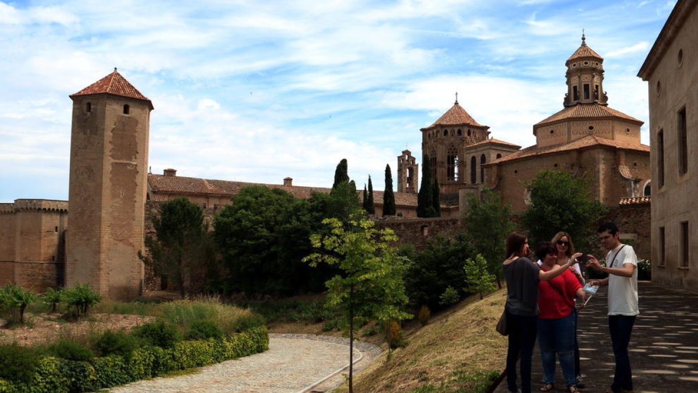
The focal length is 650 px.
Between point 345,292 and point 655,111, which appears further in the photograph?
point 655,111

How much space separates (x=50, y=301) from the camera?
2555 centimetres

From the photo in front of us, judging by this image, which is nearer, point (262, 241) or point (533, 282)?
point (533, 282)

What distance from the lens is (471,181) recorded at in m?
70.9

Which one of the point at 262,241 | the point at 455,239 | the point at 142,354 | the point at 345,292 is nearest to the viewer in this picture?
the point at 345,292

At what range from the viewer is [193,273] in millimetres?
39344

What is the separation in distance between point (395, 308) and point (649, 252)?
49.2 feet

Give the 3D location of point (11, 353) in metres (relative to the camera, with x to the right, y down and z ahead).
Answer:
(-7.43, 3.45, 14.23)

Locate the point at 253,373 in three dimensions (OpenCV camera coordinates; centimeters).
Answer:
(-286, 532, 1942)

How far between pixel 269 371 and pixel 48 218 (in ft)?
87.2

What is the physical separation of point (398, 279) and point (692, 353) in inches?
407

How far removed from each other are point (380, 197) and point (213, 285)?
22434mm

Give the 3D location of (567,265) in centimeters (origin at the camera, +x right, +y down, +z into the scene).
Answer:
(206, 65, 610)

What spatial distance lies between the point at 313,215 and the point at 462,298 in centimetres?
1211

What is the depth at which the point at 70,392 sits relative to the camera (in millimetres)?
15547

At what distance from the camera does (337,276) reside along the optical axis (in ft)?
47.3

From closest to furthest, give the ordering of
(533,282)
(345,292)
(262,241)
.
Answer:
(533,282) < (345,292) < (262,241)

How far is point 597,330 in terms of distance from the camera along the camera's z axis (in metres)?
9.97

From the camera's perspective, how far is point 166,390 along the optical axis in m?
16.3

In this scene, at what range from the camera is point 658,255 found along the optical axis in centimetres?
1909

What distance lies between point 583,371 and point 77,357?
13.0m

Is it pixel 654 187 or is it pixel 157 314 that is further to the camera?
pixel 157 314

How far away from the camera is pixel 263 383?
17.8m
